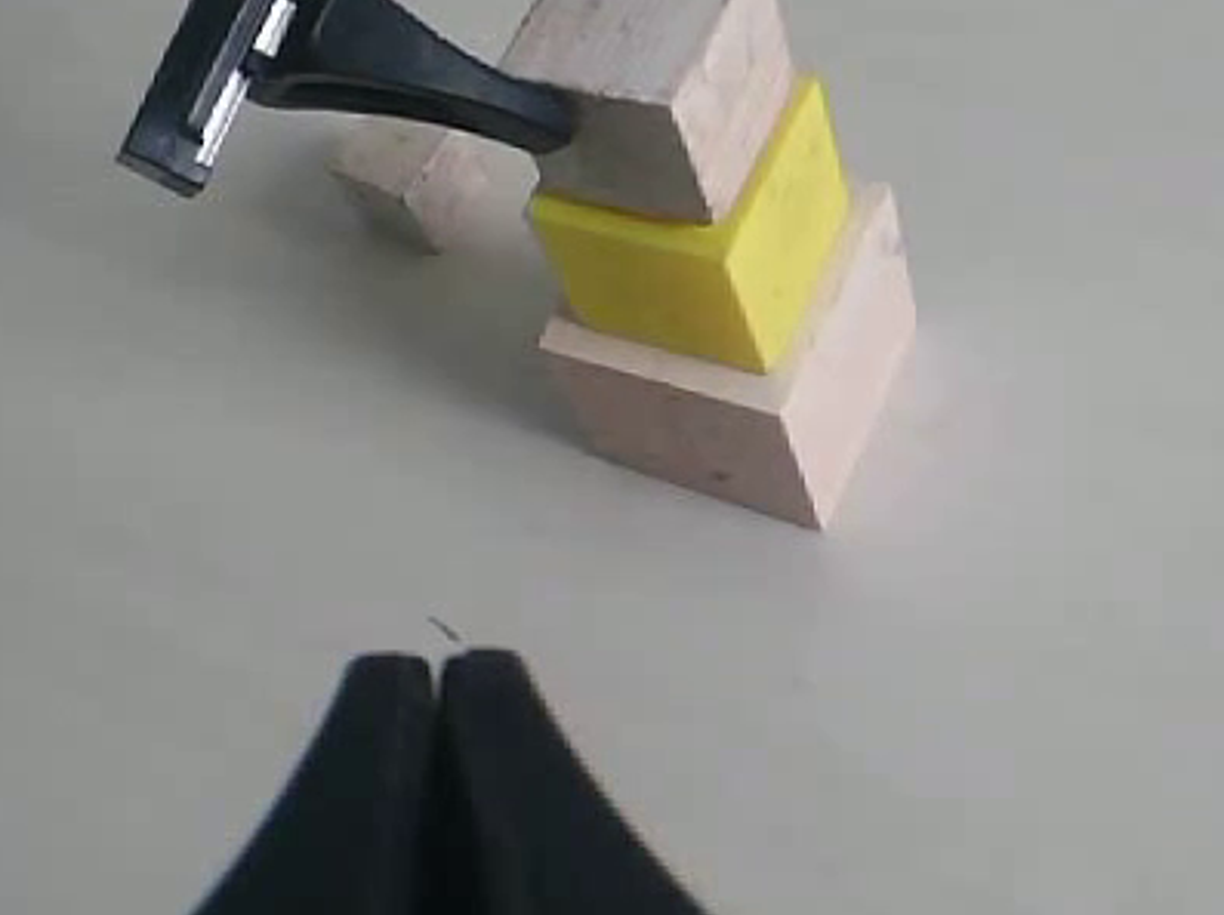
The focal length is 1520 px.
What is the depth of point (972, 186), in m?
0.527
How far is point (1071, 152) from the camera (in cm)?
52.0
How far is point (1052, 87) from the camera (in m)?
0.535
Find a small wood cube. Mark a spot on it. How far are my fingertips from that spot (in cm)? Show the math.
Where the fingertips would meet: at (438, 770), depth: about 12.0 cm
Small wood cube: at (775, 442), depth: about 43.9 cm
Ahead = object depth - fingertip depth = 43.9 - 12.0 = 31.9 cm
Right of the fingertips: about 10.2 cm
Down from the fingertips: about -0.5 cm
Distance = sqrt(ahead^2 + right^2 + down^2) = sqrt(31.9^2 + 10.2^2 + (-0.5)^2) = 33.5 cm
